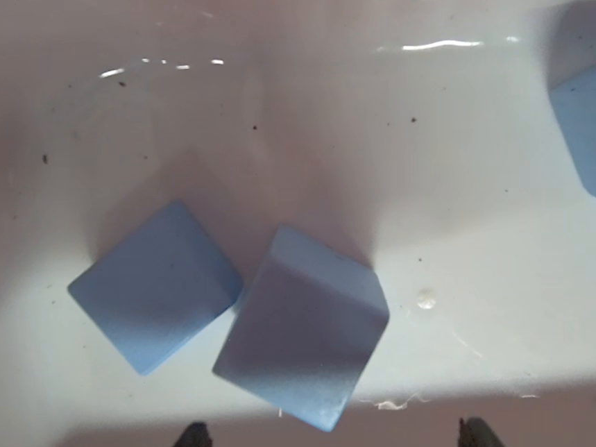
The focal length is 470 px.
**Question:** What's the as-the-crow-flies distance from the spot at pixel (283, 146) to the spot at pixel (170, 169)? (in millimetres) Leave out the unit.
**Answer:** 31

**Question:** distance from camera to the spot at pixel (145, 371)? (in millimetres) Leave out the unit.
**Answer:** 125

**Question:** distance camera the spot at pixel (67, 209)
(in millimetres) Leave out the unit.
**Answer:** 130

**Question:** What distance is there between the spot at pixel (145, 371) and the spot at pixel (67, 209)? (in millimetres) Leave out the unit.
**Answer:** 45

